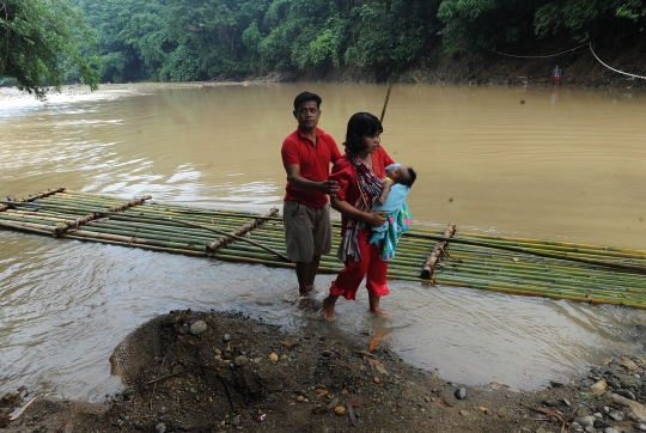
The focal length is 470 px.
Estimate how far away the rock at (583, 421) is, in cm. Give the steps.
Edges: (573, 421), (595, 419)
True size ≈ 7.9 cm
Apparent size = √((595 − 573)² + (421 − 419)²) = 22 px
Distance = focal length × true size ÷ apparent size = 470 × 7.9 ÷ 22 = 168.8 cm
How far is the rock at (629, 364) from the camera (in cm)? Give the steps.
Edges: (619, 359), (639, 369)
True size ≈ 10.3 cm
Apparent size = √((639 − 619)² + (369 − 359)²) = 22 px
Distance = focal length × true size ÷ apparent size = 470 × 10.3 ÷ 22 = 220.0 cm
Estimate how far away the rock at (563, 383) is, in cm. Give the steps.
Edges: (549, 383), (574, 384)
True size ≈ 10.9 cm
Apparent size = √((574 − 549)² + (384 − 383)²) = 25 px
Distance = focal length × true size ÷ apparent size = 470 × 10.9 ÷ 25 = 204.9 cm
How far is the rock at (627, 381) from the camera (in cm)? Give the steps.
Edges: (618, 380), (642, 383)
True size ≈ 10.4 cm
Apparent size = √((642 − 618)² + (383 − 380)²) = 24 px
Distance = focal length × true size ÷ apparent size = 470 × 10.4 ÷ 24 = 203.7 cm
